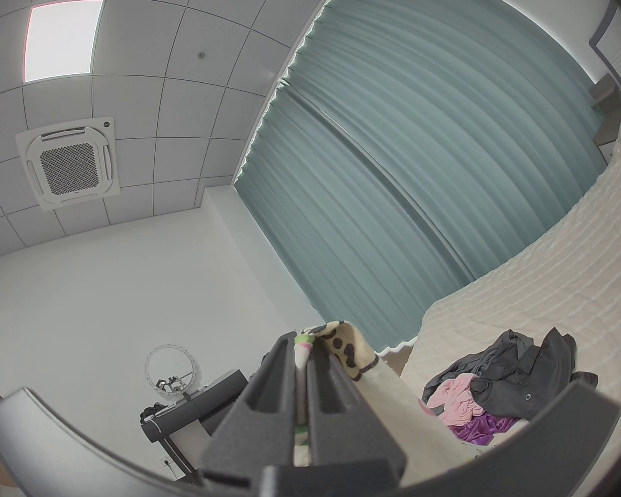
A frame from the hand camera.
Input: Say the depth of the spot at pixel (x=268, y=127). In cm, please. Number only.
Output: 202.8
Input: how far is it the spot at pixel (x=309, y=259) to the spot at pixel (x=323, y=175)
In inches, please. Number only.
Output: 36.9
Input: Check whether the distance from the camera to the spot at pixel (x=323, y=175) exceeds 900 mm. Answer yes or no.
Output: Yes.
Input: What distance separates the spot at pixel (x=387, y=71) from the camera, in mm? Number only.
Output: 1123
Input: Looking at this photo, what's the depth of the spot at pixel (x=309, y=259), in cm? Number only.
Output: 223.8
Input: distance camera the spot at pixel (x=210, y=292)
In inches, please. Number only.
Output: 85.1
